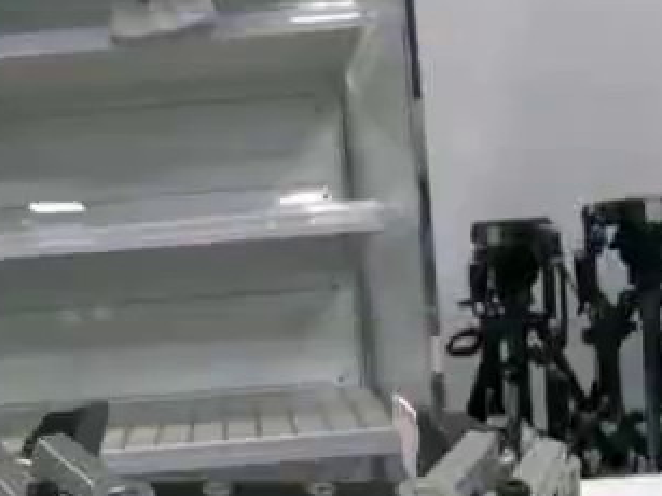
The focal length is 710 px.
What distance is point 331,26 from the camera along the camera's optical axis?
4.172 ft

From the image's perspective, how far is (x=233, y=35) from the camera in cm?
123.2

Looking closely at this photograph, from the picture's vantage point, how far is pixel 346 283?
156.6 cm

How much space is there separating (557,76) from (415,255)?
1.00 metres

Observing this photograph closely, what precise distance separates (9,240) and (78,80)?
16.37 inches

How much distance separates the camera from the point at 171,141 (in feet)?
5.13

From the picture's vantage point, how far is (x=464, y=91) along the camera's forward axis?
186.4 cm

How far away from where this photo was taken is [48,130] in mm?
1506

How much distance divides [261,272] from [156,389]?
340 millimetres

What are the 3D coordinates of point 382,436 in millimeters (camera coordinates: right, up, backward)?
(77, -302, -1168)

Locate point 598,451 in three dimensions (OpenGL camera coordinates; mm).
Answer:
(460, -358, -1340)

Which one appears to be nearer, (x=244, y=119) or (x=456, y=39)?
(x=244, y=119)

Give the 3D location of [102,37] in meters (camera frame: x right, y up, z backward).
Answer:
(-0.393, 0.362, -1.175)

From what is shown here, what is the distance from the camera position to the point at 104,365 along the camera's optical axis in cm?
148.2

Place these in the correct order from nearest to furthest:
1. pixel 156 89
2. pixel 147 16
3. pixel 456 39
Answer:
pixel 147 16 → pixel 156 89 → pixel 456 39

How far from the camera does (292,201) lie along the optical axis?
1.61 m

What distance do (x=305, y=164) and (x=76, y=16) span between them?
24.79 inches

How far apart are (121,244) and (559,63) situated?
1273 mm

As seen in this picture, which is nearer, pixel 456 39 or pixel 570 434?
pixel 570 434

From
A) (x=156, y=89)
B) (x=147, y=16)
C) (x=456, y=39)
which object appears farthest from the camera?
(x=456, y=39)

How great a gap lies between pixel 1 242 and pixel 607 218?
109.7cm

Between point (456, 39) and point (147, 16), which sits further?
point (456, 39)

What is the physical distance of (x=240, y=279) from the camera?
1.54m
